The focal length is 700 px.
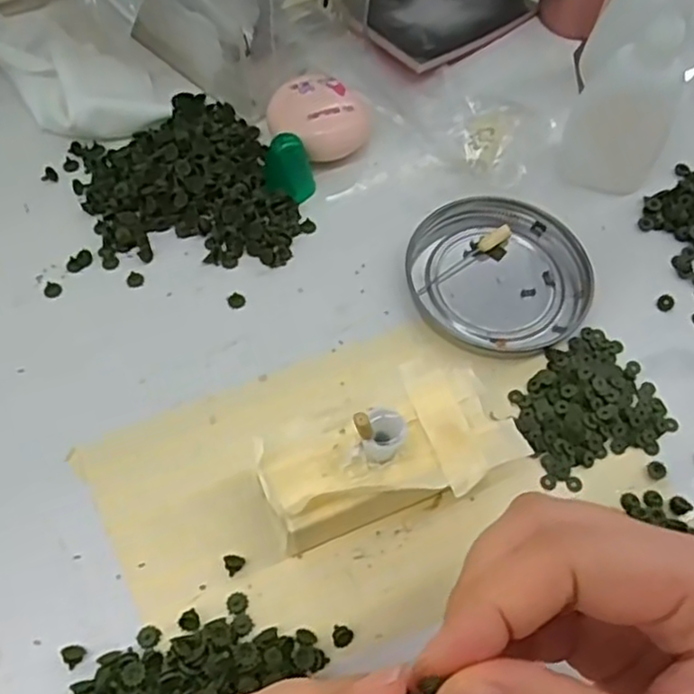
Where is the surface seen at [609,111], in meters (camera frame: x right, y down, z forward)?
(0.117, -0.105, 0.311)

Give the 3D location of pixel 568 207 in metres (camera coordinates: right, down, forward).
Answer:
(0.104, -0.065, 0.329)

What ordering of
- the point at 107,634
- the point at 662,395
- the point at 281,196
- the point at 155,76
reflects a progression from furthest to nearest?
the point at 155,76 → the point at 281,196 → the point at 662,395 → the point at 107,634

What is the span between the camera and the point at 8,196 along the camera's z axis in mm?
322

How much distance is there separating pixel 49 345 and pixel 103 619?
11.3 cm

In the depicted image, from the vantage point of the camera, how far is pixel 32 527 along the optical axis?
250 millimetres

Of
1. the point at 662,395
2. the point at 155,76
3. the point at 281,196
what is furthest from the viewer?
the point at 155,76

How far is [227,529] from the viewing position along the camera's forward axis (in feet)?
0.827

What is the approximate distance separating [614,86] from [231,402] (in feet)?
0.696

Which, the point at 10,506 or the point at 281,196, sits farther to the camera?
the point at 281,196

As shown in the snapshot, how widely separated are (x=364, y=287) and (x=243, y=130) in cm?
10.5

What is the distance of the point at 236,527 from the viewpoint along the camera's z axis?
252 mm

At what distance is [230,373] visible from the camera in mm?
282

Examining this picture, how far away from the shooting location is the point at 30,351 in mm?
285

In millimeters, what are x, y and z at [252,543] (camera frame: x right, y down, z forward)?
(-34, 70, 250)

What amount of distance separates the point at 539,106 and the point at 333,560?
25.7 cm

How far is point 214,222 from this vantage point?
313 mm

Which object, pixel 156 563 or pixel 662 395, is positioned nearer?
pixel 156 563

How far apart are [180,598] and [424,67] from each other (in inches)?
10.95

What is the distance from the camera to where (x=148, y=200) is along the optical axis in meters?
0.314

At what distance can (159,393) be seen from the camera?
0.911 feet

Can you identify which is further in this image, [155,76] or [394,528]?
[155,76]

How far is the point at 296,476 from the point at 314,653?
2.30 inches
